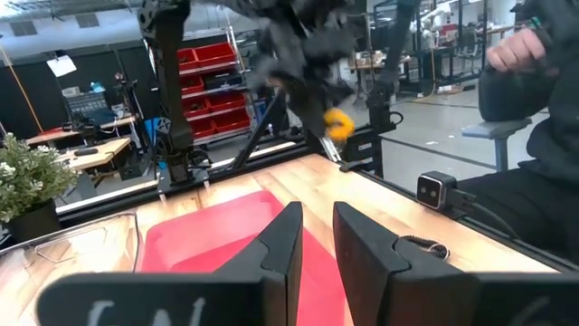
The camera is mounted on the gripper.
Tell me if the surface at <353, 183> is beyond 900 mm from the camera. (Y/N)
N.
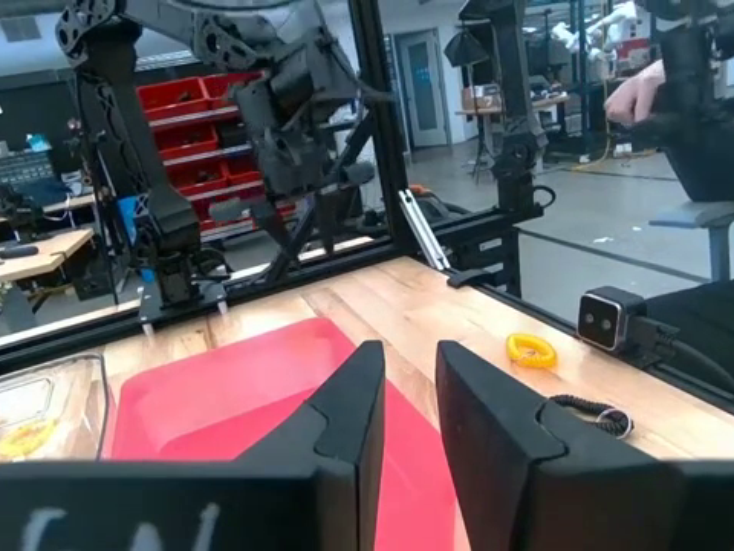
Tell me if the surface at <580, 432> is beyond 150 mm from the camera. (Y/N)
N.
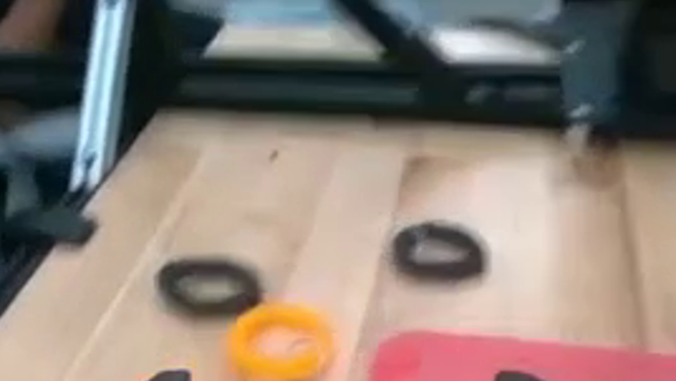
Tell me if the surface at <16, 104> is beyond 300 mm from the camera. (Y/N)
Y.
